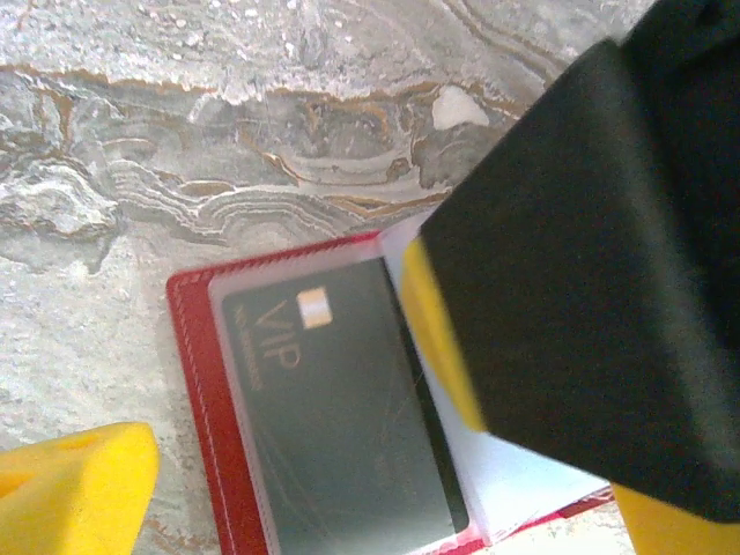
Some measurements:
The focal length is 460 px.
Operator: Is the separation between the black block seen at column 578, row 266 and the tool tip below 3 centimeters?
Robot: No.
